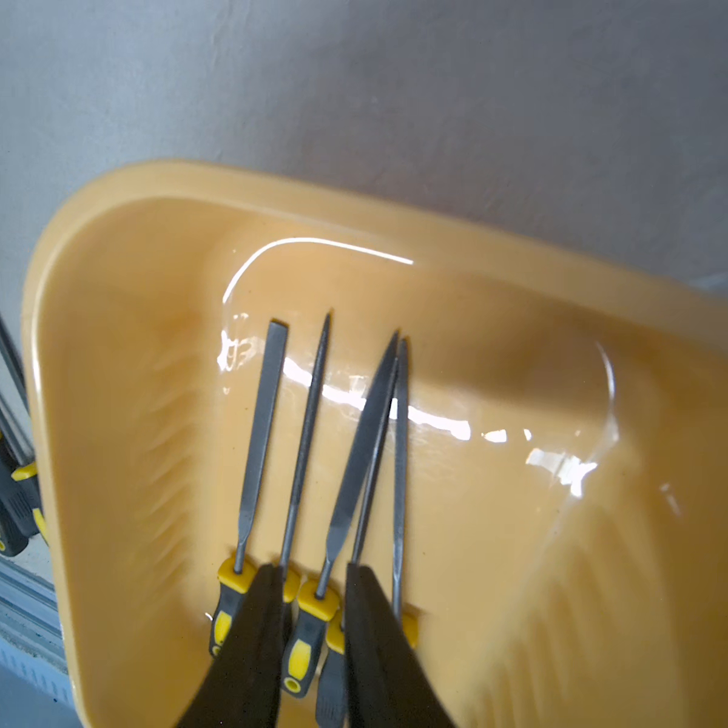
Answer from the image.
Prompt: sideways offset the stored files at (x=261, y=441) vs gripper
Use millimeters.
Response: left by 22 mm

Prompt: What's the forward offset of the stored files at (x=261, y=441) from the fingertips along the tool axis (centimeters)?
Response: 6.9 cm

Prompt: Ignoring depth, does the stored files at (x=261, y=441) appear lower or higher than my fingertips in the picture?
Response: higher

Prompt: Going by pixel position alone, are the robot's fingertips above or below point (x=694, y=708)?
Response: above

